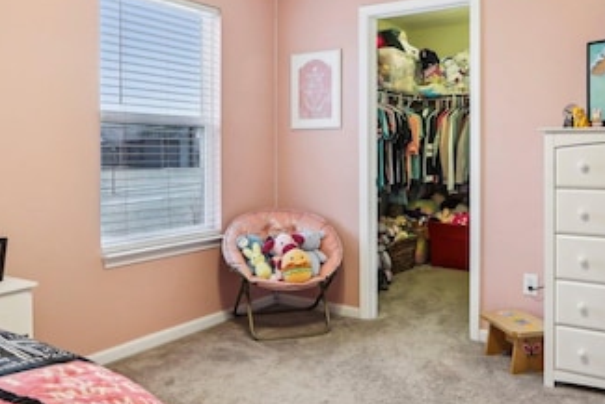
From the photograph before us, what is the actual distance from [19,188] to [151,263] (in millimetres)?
894

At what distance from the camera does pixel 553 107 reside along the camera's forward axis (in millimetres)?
3051

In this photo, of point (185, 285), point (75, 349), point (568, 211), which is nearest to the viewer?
point (568, 211)

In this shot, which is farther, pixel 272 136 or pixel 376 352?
pixel 272 136

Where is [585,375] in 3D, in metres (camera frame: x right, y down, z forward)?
(1.34, 0.81, 2.62)

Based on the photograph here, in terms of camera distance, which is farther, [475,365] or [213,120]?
[213,120]

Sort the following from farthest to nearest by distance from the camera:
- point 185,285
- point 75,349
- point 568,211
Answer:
1. point 185,285
2. point 75,349
3. point 568,211

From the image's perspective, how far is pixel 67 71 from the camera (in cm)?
298

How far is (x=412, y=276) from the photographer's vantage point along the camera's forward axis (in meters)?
5.11

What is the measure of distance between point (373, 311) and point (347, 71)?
167cm

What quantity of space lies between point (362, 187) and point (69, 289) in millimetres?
1857

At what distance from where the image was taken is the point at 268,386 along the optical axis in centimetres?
285

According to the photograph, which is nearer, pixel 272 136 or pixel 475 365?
pixel 475 365

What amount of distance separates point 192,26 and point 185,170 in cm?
92

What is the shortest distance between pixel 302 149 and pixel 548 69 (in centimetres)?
179

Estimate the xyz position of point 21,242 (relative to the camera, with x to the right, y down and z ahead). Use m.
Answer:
(-1.33, 0.19, 2.87)

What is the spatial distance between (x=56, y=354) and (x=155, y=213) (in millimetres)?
2355

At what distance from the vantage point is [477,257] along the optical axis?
3381 millimetres

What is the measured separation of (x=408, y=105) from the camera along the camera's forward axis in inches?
200

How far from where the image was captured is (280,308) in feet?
13.7

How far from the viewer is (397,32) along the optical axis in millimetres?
4776

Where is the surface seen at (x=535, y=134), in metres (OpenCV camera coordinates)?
(1.34, -0.39, 3.13)

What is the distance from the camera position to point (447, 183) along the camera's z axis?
5.12 m
